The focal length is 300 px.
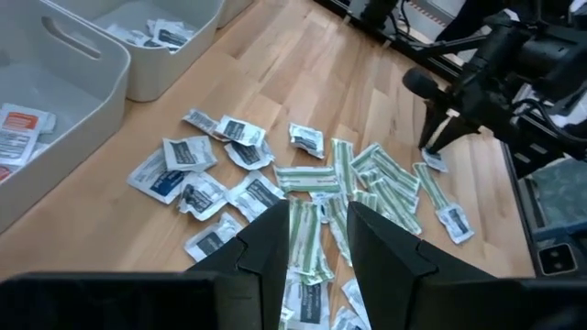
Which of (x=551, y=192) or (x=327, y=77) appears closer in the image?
(x=327, y=77)

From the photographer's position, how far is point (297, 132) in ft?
1.322

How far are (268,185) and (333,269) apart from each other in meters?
0.114

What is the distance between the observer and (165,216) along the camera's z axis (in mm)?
274

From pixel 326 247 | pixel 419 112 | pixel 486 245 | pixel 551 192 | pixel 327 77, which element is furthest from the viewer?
pixel 551 192

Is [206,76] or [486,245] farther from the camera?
[486,245]

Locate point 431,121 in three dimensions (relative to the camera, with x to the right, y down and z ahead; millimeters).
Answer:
(222, -75, 483)

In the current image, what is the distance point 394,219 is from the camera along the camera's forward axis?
1.264ft

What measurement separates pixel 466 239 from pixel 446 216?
0.041 metres

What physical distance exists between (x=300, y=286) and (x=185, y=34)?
0.366 metres

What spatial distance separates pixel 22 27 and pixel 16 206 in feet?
0.571

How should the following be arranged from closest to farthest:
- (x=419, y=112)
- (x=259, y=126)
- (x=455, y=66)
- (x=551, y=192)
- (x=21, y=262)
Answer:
(x=21, y=262)
(x=259, y=126)
(x=419, y=112)
(x=455, y=66)
(x=551, y=192)

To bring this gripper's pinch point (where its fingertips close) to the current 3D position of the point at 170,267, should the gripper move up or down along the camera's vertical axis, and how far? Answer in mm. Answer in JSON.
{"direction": "down", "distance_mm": 66}

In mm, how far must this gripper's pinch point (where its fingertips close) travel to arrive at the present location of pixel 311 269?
206

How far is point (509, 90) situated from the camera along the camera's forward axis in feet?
1.327

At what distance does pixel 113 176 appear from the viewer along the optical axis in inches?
10.85

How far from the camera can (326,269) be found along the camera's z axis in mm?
306

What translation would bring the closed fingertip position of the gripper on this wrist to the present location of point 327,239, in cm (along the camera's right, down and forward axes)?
(2.6, 6.1, 22.0)

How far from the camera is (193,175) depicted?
1.002 feet

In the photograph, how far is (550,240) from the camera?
104.3cm

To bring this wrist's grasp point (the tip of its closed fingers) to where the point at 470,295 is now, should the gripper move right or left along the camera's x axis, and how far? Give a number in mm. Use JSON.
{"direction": "right", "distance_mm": 17}

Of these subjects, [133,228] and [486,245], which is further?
[486,245]

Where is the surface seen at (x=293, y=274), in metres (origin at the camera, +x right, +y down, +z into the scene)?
(-0.002, 0.104, 0.289)

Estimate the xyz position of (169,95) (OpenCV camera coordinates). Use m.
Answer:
(-0.151, -0.086, 0.355)

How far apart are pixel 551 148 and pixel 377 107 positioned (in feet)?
1.818

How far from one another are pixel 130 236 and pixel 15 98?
176 mm

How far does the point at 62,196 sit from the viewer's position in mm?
249
